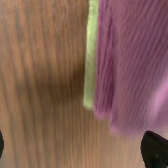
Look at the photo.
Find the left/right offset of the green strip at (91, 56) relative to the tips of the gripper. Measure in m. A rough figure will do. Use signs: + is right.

+0.02

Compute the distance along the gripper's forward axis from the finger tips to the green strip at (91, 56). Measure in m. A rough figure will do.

0.07

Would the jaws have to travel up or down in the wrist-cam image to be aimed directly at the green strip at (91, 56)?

up

